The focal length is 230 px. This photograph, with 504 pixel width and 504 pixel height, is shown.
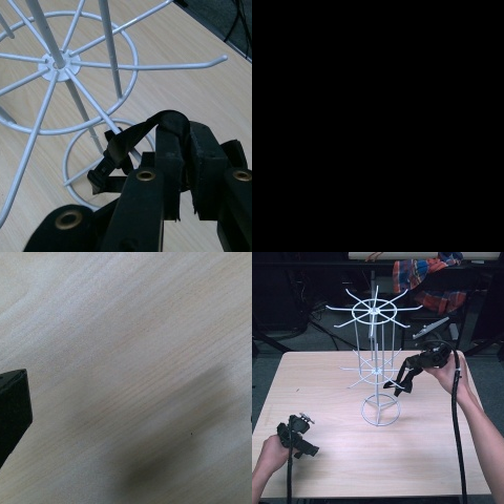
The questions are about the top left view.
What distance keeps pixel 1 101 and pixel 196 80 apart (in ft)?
1.059

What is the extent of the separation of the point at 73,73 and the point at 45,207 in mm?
230

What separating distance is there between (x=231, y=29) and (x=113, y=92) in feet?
3.793

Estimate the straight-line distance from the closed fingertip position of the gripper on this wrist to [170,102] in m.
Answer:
0.270

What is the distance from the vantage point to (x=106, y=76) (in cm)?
40.4

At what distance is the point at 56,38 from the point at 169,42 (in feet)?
0.701

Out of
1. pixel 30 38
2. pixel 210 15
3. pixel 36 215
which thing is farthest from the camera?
pixel 210 15

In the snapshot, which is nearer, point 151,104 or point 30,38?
point 151,104

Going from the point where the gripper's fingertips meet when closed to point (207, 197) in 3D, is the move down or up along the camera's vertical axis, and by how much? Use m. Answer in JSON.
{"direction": "down", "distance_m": 0.019}

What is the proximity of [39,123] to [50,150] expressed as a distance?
226 millimetres

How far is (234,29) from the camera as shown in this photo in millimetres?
1246

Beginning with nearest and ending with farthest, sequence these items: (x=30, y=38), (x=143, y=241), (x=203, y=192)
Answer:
(x=143, y=241) → (x=203, y=192) → (x=30, y=38)

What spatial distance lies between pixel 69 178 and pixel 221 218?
0.936 feet

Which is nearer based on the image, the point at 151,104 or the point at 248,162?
the point at 248,162

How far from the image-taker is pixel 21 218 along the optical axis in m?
0.316

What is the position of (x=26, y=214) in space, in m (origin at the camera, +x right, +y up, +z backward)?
(-0.127, -0.115, -0.318)

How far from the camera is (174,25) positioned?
17.57 inches

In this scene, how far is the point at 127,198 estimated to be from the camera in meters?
0.063

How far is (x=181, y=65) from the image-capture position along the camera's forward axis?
13.7cm

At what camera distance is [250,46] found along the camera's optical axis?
1.172m

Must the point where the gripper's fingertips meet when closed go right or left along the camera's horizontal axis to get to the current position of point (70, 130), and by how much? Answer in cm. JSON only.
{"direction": "left", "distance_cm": 5.6}

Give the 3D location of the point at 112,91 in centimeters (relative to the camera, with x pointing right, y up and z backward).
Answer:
(-2.0, 5.7, -38.9)

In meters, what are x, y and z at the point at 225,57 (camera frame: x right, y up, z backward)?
(0.058, 0.040, -0.127)

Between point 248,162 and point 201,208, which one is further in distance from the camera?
point 248,162

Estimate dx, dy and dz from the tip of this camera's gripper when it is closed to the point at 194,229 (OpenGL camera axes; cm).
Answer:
(6.4, -13.0, -17.9)

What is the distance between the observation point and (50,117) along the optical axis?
1.235 ft

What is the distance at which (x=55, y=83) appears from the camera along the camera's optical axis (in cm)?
15.2
